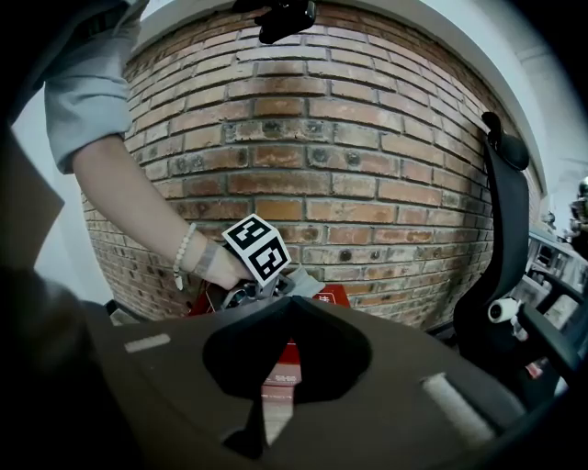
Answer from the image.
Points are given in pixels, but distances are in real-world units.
Query: What's the straight distance from the point at (x=165, y=238) over to the point at (x=339, y=106)?
Result: 41.3 cm
Query: What's the straight distance from the point at (x=334, y=173) over to the point at (x=356, y=268)?
Result: 26.4 cm
Query: What's the straight distance from the point at (x=192, y=210) over to the point at (x=413, y=272)?
Result: 70.9 cm
Query: What distance is the point at (x=277, y=226) from the camera at?
Result: 33.4 cm
Query: Which has the larger distance to the camera, the point at (x=413, y=272) or the point at (x=339, y=106)?
Result: the point at (x=413, y=272)
